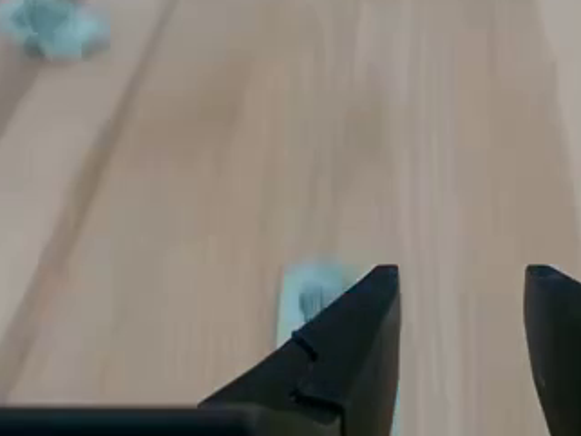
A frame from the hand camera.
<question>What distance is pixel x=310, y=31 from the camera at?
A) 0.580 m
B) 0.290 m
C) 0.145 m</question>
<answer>B)</answer>
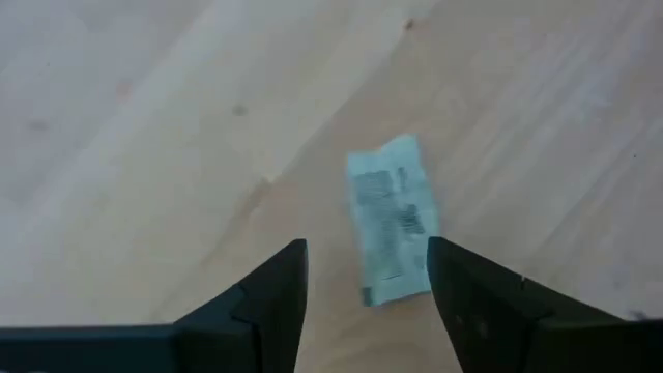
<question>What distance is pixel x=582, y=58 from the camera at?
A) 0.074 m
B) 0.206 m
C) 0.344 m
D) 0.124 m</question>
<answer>D)</answer>
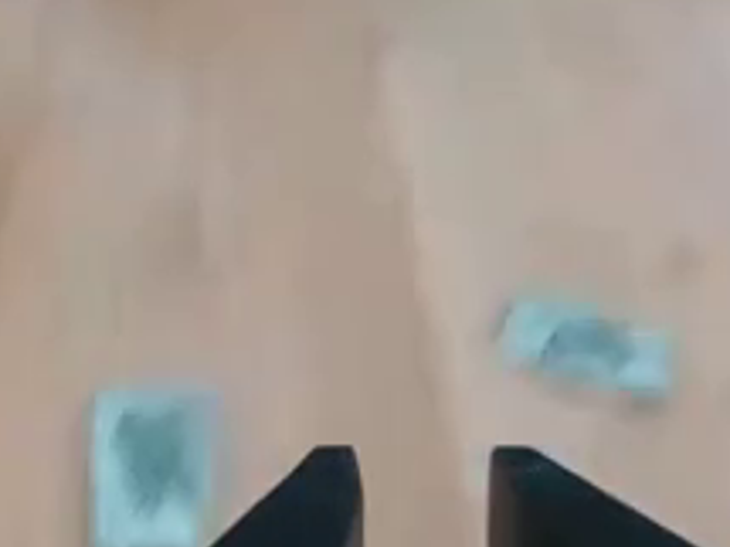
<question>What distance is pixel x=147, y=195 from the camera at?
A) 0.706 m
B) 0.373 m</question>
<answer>B)</answer>
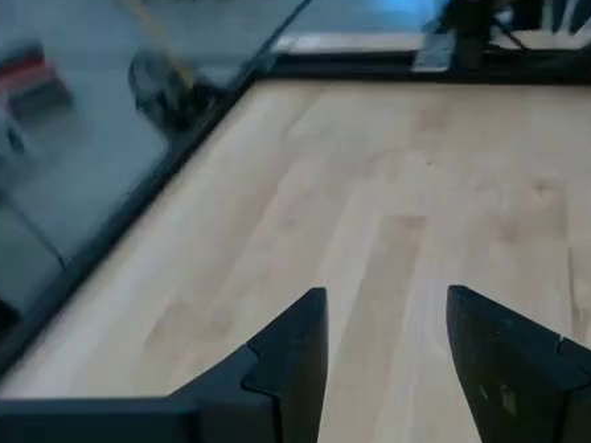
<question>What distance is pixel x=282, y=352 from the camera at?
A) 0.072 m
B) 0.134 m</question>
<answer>A)</answer>
